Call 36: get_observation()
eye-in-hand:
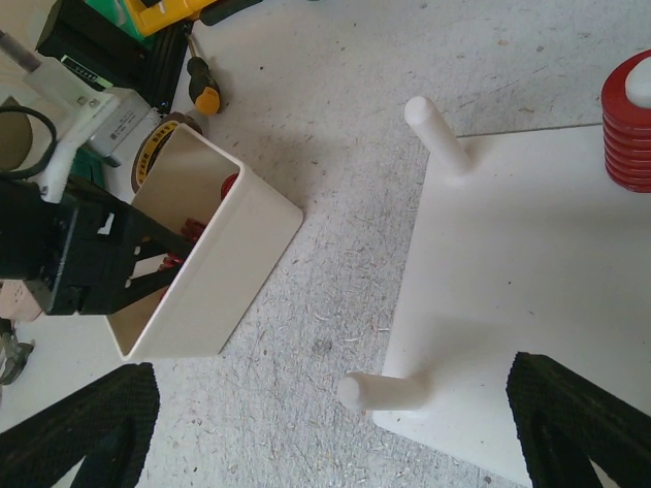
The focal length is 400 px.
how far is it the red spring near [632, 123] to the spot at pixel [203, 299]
24 cm.

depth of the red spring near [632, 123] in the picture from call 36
13 cm.

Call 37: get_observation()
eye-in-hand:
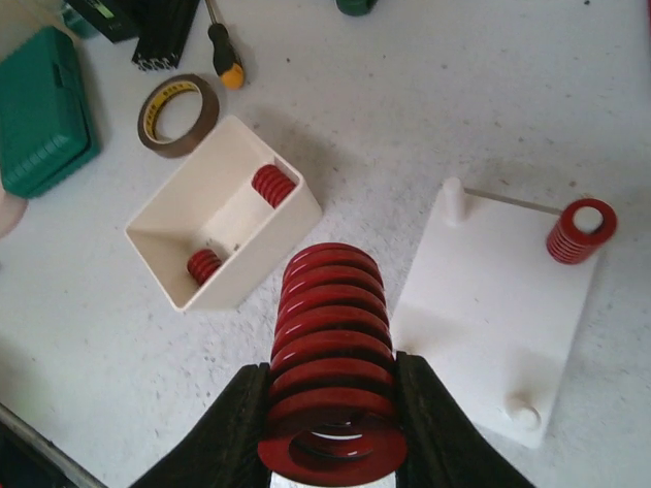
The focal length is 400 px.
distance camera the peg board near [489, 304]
30 cm.

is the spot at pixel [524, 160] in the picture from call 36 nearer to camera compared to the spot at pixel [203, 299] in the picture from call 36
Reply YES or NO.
YES.

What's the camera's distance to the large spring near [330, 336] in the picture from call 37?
9 cm.

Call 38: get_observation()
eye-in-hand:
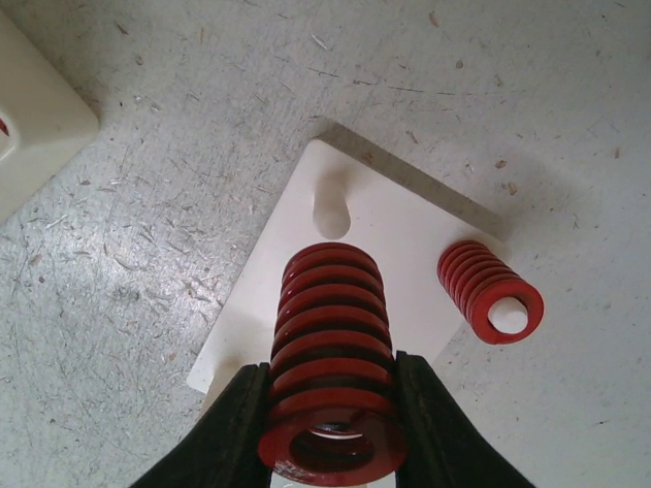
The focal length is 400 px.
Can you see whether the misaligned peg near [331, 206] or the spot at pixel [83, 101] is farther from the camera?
The spot at pixel [83, 101].

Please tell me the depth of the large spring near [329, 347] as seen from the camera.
9 cm.

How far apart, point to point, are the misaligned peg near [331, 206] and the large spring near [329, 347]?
7 cm.

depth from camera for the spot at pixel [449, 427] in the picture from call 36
18 cm.

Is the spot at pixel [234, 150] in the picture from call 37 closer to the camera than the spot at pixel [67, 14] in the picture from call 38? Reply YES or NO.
NO.

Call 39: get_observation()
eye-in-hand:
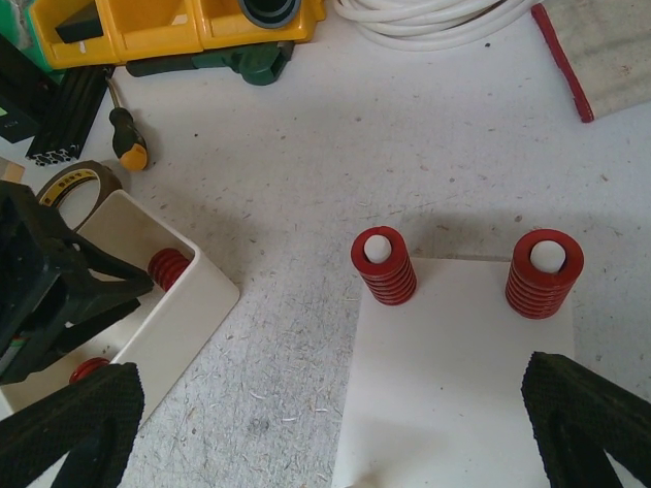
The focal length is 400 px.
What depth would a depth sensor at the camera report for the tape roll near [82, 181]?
42 cm.

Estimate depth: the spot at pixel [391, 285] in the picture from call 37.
33 cm.

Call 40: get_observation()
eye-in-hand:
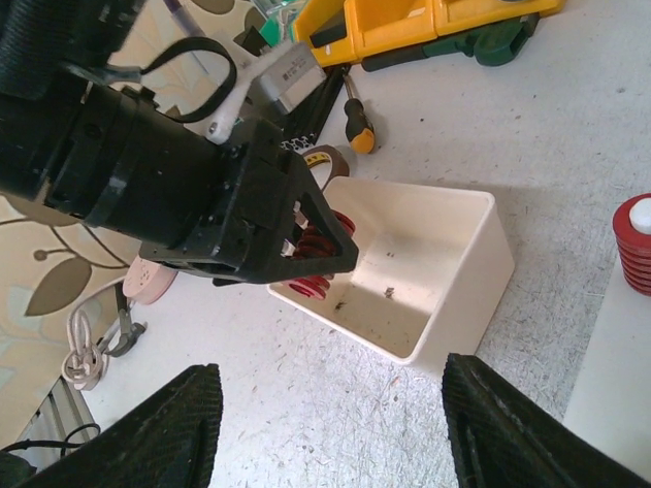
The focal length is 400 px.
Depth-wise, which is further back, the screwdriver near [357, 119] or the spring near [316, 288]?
The screwdriver.

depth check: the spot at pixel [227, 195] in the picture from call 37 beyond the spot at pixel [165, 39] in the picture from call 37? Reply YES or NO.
NO.

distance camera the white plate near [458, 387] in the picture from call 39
23 cm.

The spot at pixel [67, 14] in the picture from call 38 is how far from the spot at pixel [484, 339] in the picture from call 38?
24 cm.

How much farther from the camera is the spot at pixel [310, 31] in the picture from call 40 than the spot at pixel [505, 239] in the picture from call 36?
37 cm.

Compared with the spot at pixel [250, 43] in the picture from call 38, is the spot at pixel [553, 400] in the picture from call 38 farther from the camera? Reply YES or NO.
YES.

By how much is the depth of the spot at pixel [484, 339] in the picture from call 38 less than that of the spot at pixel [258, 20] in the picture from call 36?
26 cm.

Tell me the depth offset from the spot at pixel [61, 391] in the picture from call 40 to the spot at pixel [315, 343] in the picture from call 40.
-26 cm.

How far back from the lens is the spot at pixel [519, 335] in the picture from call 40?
25 cm.

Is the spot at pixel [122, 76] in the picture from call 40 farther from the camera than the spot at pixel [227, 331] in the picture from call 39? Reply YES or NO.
NO.

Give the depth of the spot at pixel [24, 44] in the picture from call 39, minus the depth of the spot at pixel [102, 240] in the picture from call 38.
31 cm.

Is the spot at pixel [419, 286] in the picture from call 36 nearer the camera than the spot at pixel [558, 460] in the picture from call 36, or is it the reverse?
The spot at pixel [558, 460] in the picture from call 36.

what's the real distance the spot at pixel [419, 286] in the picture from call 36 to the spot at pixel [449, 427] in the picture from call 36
7 cm.

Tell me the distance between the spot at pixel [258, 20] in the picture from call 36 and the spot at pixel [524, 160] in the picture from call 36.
34 cm.

